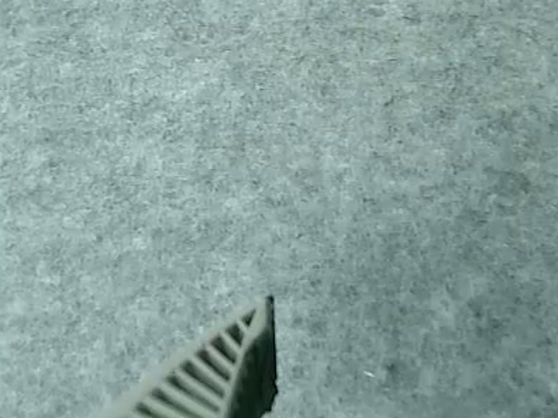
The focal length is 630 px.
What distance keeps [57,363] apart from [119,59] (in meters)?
0.106

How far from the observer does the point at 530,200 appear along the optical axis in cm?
19.1

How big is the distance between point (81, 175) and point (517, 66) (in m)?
0.151

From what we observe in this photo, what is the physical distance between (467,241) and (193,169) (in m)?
0.092

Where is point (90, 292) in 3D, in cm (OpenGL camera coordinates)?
(-5.8, -2.6, -20.6)

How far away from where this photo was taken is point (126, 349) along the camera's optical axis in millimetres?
198

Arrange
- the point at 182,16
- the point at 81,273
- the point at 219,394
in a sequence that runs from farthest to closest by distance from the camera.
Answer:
the point at 182,16
the point at 81,273
the point at 219,394

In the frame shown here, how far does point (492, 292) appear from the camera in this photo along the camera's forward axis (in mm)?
184

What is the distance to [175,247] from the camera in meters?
0.207

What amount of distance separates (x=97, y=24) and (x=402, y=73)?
11.4 cm

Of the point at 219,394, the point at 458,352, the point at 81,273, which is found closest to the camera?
the point at 219,394

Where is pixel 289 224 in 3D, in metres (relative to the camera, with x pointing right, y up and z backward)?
(0.003, -0.005, -0.202)

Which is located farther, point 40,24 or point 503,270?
point 40,24

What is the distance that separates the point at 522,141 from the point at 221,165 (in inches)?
3.86

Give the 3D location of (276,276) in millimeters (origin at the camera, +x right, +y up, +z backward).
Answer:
(-1, -21, -197)

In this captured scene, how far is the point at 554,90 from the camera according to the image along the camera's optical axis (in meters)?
0.201

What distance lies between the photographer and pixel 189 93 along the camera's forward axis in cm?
22.5

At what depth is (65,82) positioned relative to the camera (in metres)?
0.235

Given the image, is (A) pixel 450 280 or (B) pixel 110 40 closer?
(A) pixel 450 280

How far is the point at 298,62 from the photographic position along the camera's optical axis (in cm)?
22.2

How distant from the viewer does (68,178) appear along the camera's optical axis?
0.727 feet

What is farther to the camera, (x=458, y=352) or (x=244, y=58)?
(x=244, y=58)

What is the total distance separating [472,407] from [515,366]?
0.055 feet
